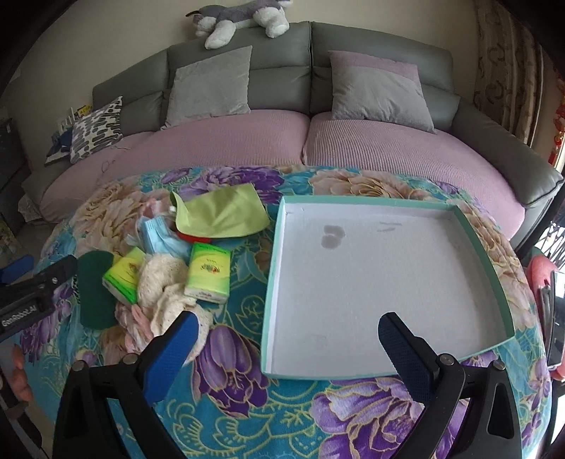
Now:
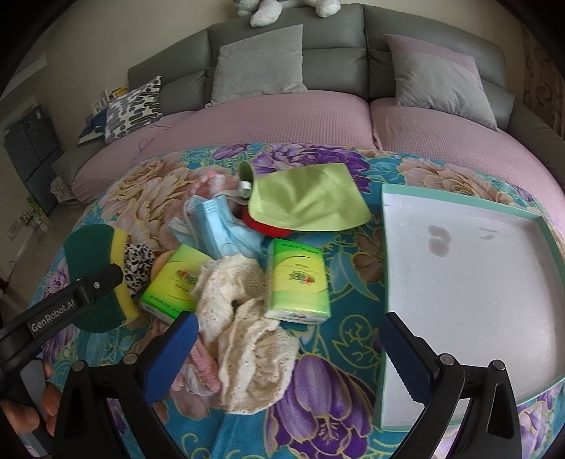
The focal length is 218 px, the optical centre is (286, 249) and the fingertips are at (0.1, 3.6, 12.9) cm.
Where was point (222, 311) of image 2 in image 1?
[153, 286]
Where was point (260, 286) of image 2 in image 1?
[184, 277]
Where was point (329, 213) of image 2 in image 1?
[239, 222]
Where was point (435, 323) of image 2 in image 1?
[317, 300]
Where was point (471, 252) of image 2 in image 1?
[365, 244]
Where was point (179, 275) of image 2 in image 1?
[129, 266]
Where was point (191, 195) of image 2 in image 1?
[140, 216]
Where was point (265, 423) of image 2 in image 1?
[191, 376]
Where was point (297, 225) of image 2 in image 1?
[212, 233]
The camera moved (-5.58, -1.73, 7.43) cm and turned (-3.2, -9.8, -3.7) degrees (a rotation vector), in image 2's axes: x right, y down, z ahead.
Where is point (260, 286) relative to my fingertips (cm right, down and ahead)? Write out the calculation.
Same point in image 1: (184, 277)
Lens distortion: too large to triangulate
Estimated depth ≈ 17.7 cm
Right of the camera = (x − centre x) × depth / focal length = (260 − 286) × 17.7 / 218 = -2.1 cm
Down from the camera = (y − centre y) × depth / focal length = (286 − 249) × 17.7 / 218 = 3.0 cm
Offset = (right, down, depth) − fingertips = (-2.1, 3.0, 17.7) − (0.1, 3.6, 12.9) = (-2.2, -0.6, 4.8) cm
Between the fingers? no
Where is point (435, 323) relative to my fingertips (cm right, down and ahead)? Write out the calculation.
Same point in image 1: (317, 300)
Lens distortion: too large to triangulate
Estimated depth ≈ 14.5 cm
Right of the camera ≈ 12.7 cm
Down from the camera ≈ 6.3 cm
Offset = (right, down, depth) − fingertips = (12.7, 6.3, 14.5) − (0.1, 3.6, 12.9) = (12.6, 2.7, 1.6) cm
Between the fingers? no
